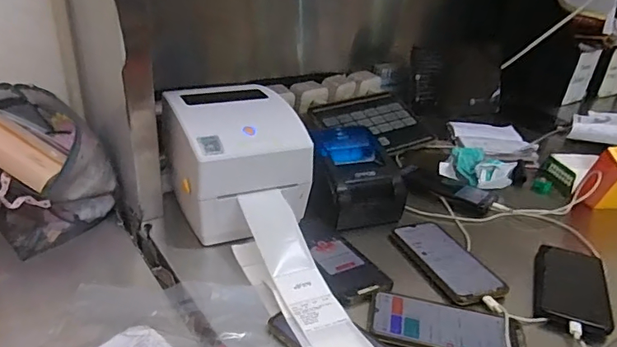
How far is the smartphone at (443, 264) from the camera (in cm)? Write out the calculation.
Opposite edges: (397, 227), (481, 301)
Real size across the view ≈ 15.9 cm
Apparent size = √((481 − 397)² + (301 − 227)²) = 112 px
Focal length ≈ 470 px
Distance from the camera = focal length × real size ÷ apparent size = 470 × 15.9 ÷ 112 = 66.7 cm
